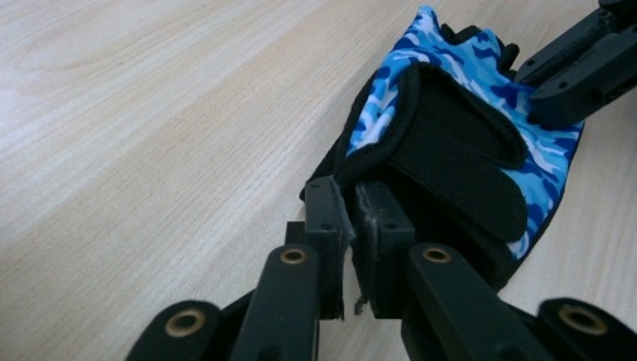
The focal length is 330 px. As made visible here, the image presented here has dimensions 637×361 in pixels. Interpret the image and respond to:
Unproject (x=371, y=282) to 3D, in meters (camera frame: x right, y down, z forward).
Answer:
(0.012, 0.023, 0.075)

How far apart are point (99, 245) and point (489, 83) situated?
0.161 meters

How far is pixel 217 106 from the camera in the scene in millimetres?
143

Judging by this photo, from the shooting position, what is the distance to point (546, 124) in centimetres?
13.5

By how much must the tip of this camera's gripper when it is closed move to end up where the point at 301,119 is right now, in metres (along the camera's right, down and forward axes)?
(-0.017, -0.034, 0.031)

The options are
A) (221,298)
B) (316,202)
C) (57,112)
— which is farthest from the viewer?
(57,112)

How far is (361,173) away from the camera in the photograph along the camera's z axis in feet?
0.285

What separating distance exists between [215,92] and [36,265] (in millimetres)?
91

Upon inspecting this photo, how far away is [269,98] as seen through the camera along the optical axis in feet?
0.487

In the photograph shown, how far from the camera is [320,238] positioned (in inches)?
2.83

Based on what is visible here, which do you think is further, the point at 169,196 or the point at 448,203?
the point at 169,196

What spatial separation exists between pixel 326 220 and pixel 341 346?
0.050 meters

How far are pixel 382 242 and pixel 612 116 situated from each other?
6.79 inches

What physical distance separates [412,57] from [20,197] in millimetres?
149

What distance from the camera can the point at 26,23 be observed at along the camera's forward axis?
15.6cm

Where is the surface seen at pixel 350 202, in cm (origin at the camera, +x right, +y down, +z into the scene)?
(0.9, 0.6, 9.2)

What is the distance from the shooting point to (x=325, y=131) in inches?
5.61

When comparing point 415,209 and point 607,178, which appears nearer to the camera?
point 415,209

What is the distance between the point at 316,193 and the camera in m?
0.087

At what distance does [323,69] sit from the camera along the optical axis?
161mm

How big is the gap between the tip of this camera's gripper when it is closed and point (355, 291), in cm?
3.1

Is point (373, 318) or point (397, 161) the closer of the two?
point (397, 161)

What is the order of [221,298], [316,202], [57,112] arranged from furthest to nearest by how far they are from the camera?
[57,112] > [221,298] > [316,202]

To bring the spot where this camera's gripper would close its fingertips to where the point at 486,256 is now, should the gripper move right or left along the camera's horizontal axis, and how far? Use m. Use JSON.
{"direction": "right", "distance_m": 0.036}

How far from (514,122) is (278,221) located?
0.103 metres

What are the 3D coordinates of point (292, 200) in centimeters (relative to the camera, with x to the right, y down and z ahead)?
(-1.0, 0.8, 12.4)

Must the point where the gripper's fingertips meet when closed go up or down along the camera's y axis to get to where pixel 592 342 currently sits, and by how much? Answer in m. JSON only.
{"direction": "down", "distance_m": 0.018}
